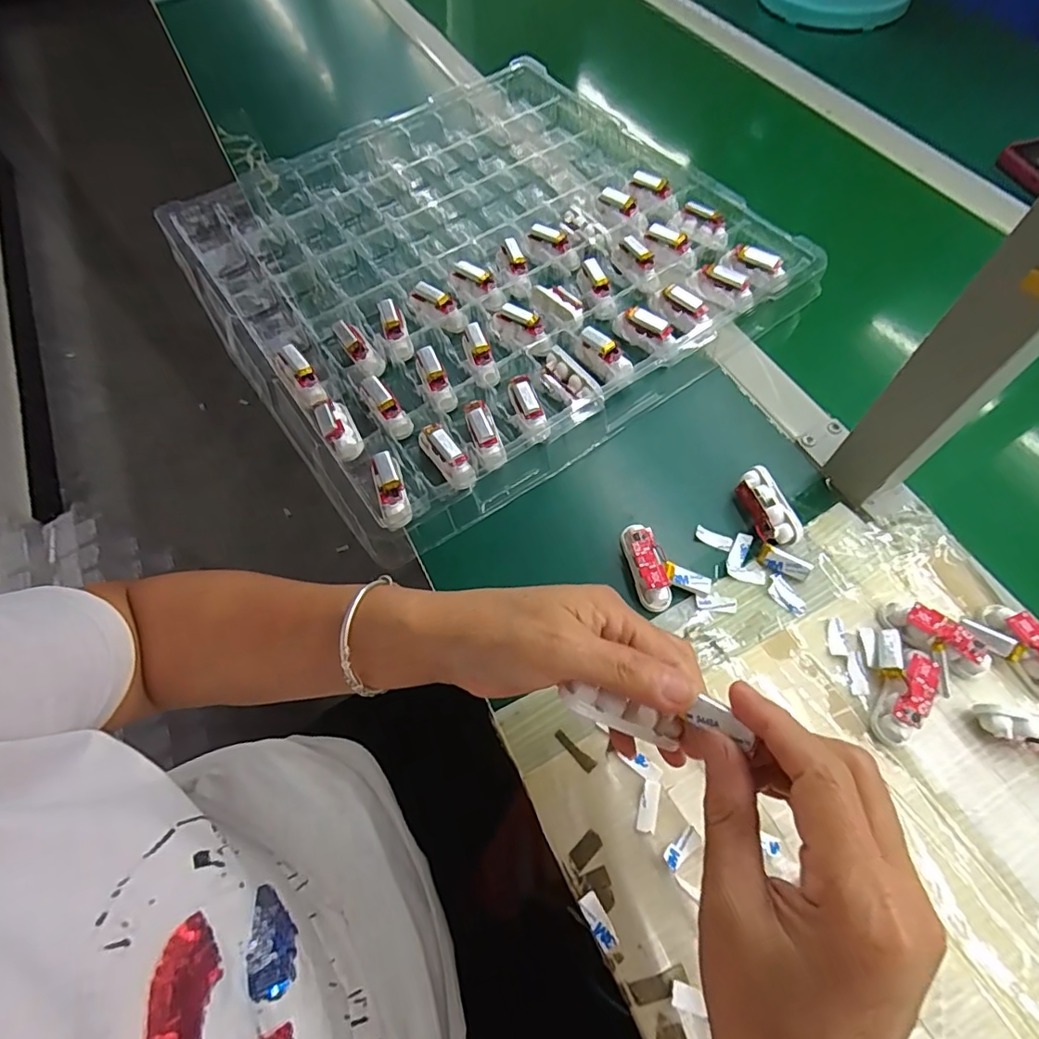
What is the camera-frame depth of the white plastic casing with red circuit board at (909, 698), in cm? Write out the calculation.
Edge pixels: (926, 654), (886, 745)
Physical size across the view ≈ 6.0 cm
Size in pixels = √((926 - 886)² + (745 - 654)²) = 99 px
Focal length ≈ 540 px
Distance = focal length × physical size / size in pixels = 540 × 6.0 / 99 = 32.7 cm
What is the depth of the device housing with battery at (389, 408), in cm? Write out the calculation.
Edge pixels: (364, 378), (406, 438)
Physical size across the view ≈ 5.9 cm
Size in pixels = √((406 - 364)² + (438 - 378)²) = 73 px
Distance = focal length × physical size / size in pixels = 540 × 5.9 / 73 = 43.6 cm
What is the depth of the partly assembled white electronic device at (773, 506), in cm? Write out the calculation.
Edge pixels: (744, 472), (791, 546)
Physical size across the view ≈ 6.3 cm
Size in pixels = √((791 - 744)² + (546 - 472)²) = 88 px
Distance = focal length × physical size / size in pixels = 540 × 6.3 / 88 = 38.7 cm
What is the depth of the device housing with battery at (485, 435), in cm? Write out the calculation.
Edge pixels: (474, 401), (495, 469)
Physical size across the view ≈ 5.5 cm
Size in pixels = √((495 - 474)² + (469 - 401)²) = 71 px
Distance = focal length × physical size / size in pixels = 540 × 5.5 / 71 = 41.8 cm
